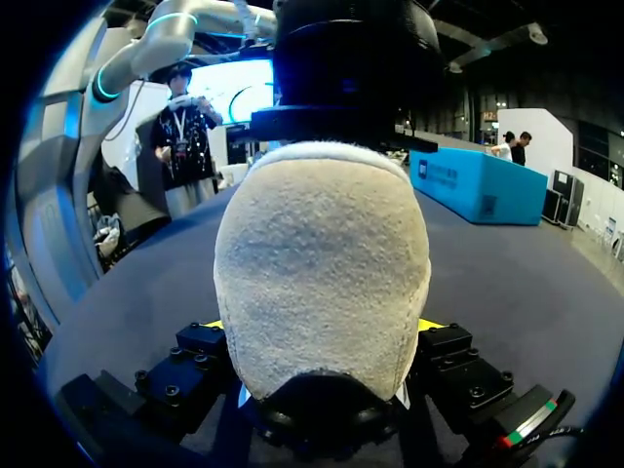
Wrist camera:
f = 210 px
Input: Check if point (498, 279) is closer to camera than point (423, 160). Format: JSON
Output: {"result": true}
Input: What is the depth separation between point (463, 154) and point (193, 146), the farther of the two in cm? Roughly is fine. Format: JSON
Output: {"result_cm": 72}
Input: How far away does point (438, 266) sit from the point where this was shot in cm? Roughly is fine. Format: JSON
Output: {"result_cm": 21}
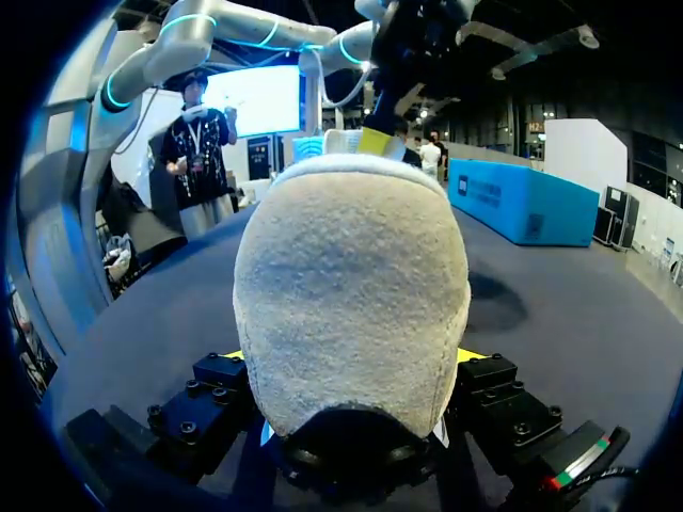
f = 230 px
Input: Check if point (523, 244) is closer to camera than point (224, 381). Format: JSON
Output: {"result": false}
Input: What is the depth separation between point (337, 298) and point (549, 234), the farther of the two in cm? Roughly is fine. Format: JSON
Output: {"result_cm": 26}
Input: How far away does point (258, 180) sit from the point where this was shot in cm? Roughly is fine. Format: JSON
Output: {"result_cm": 390}
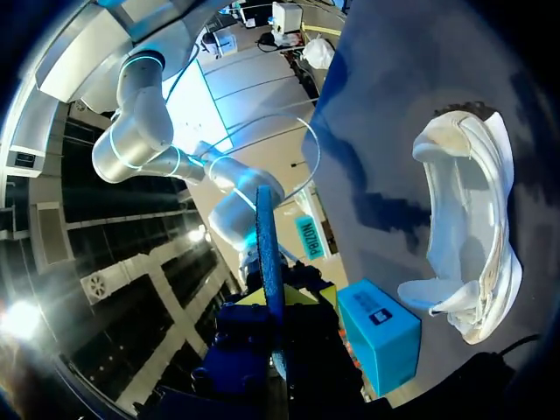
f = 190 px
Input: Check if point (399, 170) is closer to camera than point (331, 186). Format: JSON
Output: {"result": true}
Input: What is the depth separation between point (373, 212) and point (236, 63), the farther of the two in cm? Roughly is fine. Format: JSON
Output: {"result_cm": 146}
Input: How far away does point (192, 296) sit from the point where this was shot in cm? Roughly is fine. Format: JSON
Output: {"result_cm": 494}
